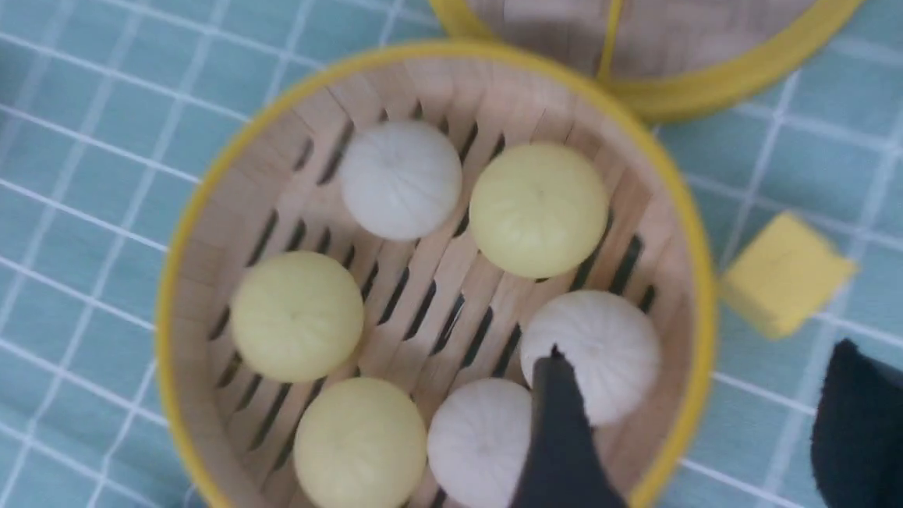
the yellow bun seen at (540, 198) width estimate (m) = 0.055
